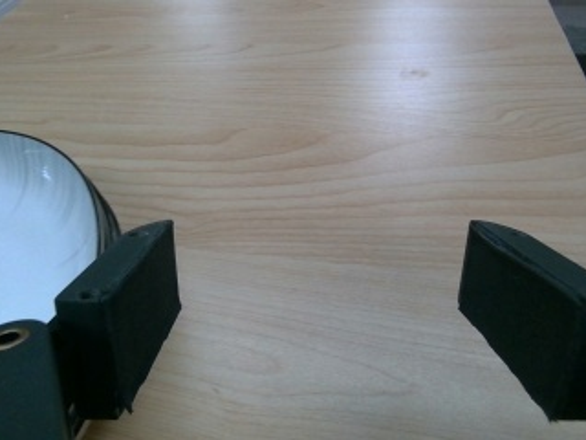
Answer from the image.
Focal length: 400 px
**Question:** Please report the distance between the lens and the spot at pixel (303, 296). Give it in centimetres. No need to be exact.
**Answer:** 17

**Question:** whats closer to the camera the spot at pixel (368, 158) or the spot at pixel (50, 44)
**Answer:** spot at pixel (368, 158)

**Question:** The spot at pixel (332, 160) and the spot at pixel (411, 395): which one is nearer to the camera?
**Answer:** spot at pixel (411, 395)

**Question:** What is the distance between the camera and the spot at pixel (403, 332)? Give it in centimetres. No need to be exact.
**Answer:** 15

